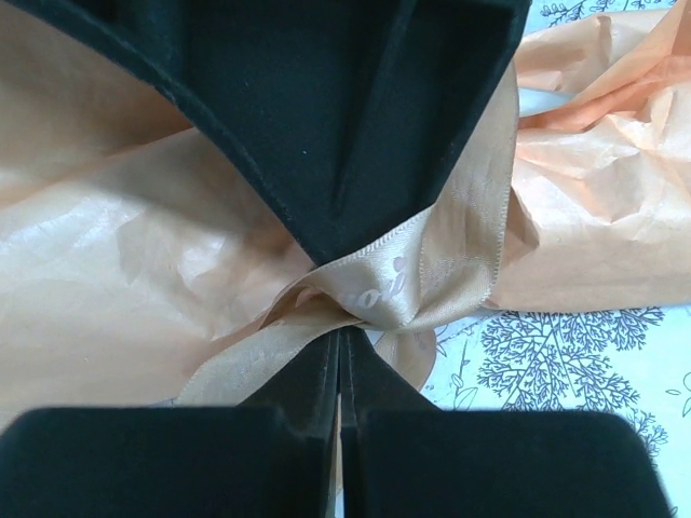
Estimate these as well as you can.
<question>If you measured straight from the surface at [374, 267] to the surface at [510, 33] with a ruler, what would you get?
(a) 44.9 centimeters
(b) 10.9 centimeters
(c) 22.2 centimeters
(d) 5.4 centimeters</question>
<answer>d</answer>
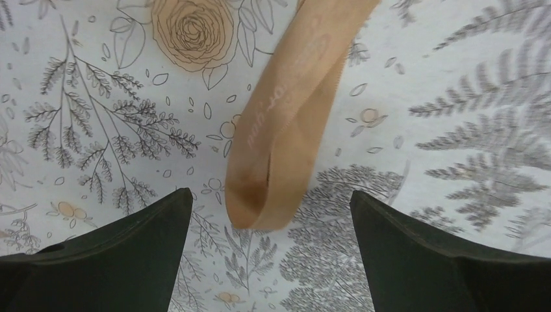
<question>If you measured straight from the surface at [538, 239] to the surface at [302, 251] with a ruler, what would you get?
(a) 1.6 centimeters
(b) 6.6 centimeters
(c) 3.2 centimeters
(d) 13.7 centimeters</question>
<answer>d</answer>
